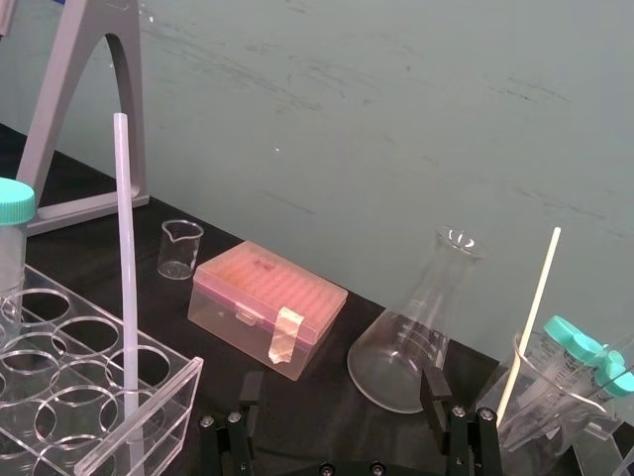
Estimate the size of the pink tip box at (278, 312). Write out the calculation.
True span ~ 11.8 cm
Opposite edges: (198, 268), (324, 338)
Span in the image = sqrt((324 - 198)**2 + (338 - 268)**2) = 144 px
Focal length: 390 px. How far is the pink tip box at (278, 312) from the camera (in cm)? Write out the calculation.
Depth = focal length * true span / span in the image = 390 * 11.8 / 144 = 32.0 cm
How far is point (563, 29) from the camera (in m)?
0.538
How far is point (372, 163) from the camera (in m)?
0.683
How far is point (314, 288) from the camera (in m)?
0.359
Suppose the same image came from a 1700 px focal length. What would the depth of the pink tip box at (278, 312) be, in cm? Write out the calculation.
Depth = focal length * true span / span in the image = 1700 * 11.8 / 144 = 139.3 cm
